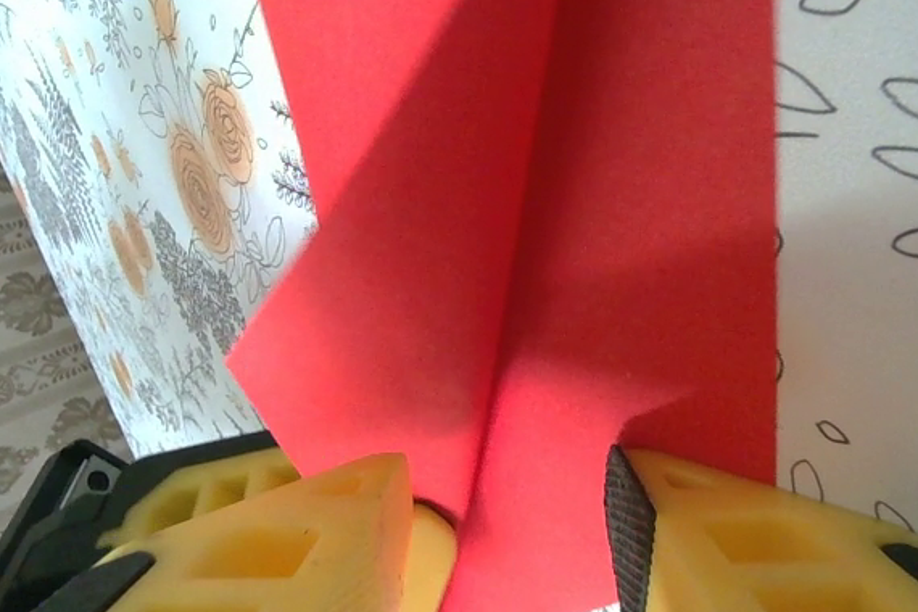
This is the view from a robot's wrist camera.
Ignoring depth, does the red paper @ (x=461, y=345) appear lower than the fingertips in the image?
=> no
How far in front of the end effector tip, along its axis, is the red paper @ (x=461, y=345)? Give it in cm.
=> 1.7
